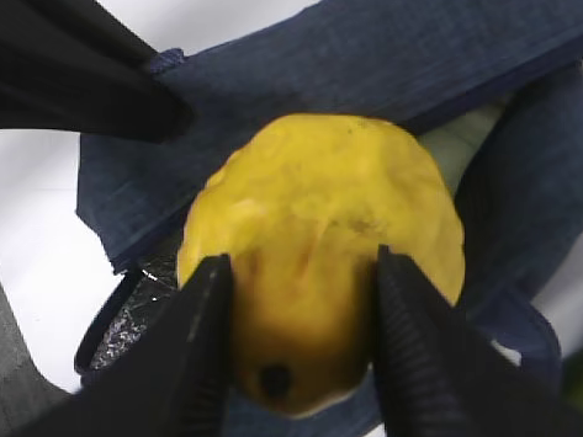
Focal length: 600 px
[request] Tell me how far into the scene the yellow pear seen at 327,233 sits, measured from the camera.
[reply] 0.119 meters
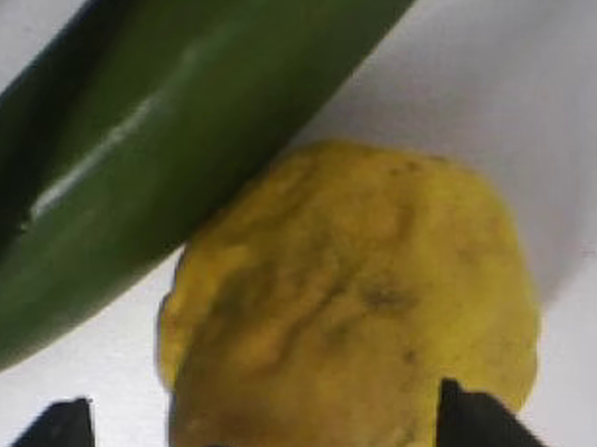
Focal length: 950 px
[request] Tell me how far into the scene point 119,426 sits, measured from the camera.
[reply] 0.228 meters
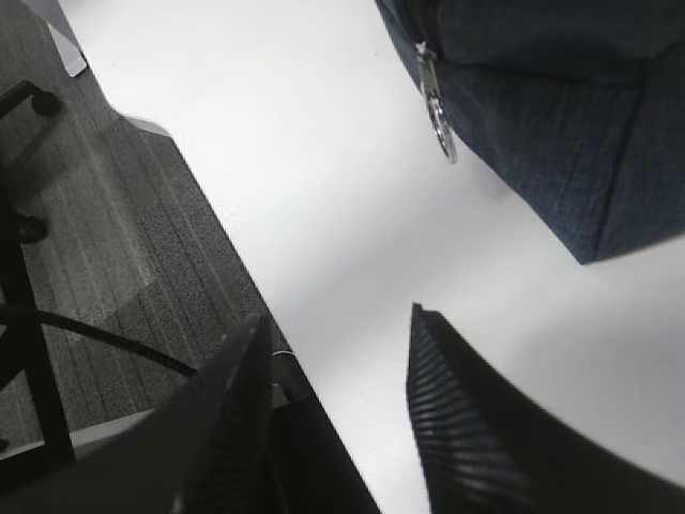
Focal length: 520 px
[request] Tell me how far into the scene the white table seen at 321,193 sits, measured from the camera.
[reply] 0.261 meters
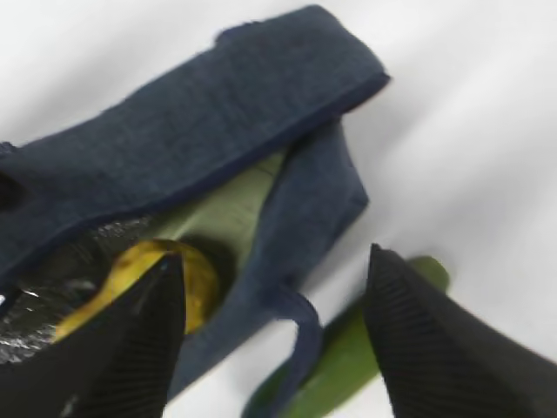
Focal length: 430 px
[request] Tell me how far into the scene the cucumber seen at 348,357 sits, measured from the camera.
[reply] 0.273 meters
